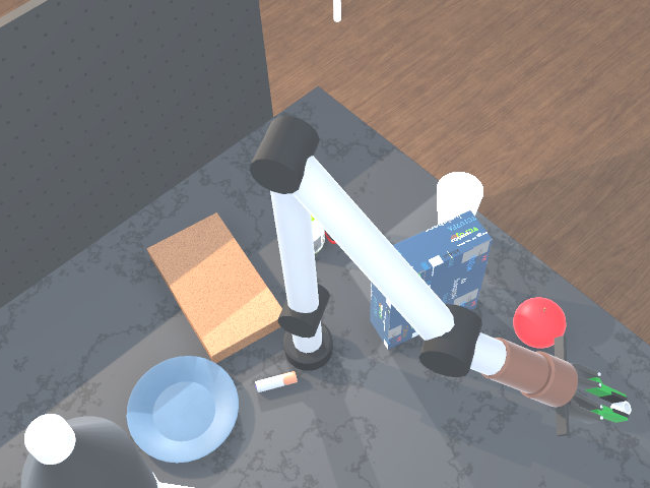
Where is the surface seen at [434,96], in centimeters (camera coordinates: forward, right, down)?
(286.7, 37.2, -50.5)

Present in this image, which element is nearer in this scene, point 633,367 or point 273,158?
point 273,158

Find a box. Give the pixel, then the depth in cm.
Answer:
(442, 267), 121.5 cm

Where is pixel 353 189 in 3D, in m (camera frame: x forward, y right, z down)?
(1.534, 0.053, -0.100)

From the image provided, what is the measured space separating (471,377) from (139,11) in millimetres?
853

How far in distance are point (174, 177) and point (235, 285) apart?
0.53 meters

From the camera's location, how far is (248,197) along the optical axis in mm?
1532

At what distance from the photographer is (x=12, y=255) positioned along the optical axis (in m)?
1.64

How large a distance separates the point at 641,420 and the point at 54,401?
913mm

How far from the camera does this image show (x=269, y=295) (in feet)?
4.54

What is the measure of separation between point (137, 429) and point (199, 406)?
102 mm

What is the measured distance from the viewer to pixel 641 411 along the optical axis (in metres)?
1.29

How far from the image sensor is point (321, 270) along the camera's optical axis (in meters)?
1.44

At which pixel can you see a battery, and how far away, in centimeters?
(275, 381), 131.2 centimeters

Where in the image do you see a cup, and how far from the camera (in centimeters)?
(457, 195), 144.8 centimeters

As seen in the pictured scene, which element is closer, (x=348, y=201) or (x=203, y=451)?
(x=348, y=201)

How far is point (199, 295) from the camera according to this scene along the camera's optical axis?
1388 millimetres

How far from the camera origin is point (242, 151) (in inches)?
62.67

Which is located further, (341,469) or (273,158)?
(341,469)

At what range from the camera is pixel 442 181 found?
1403mm
